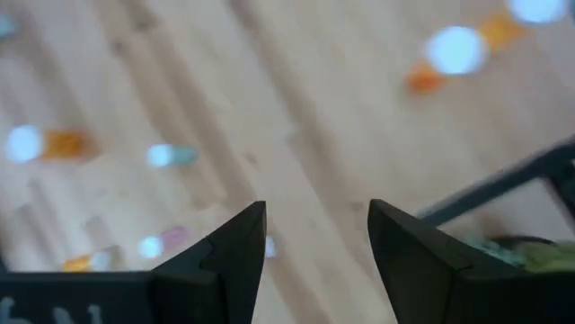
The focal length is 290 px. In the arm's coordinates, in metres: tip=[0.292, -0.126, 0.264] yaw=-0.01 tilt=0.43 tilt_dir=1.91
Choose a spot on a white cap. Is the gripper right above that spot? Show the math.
White cap: pixel (24, 144)
Going straight down, the gripper lands at: (332, 186)
Offset right in the image ≈ -0.379 m
Offset up in the image ≈ 0.052 m
Image right, in the arm's axes = (cos(yaw), sin(yaw)) = (cos(-0.01), sin(-0.01)) = (1.000, -0.010)
Image up, in the arm's axes = (-sin(yaw), cos(yaw)) = (0.010, 1.000)
Move = offset right × image right + offset up × image up = -0.379 × (1.000, -0.010) + 0.052 × (0.010, 1.000) = (-0.378, 0.056) m
Target = tip + move = (0.292, -0.126) + (-0.378, 0.056) = (-0.086, -0.070) m
Length of the move = √((-0.378)² + 0.056²) = 0.382 m
Lined up (within 0.02 m)? 0.382 ≥ 0.02, so no
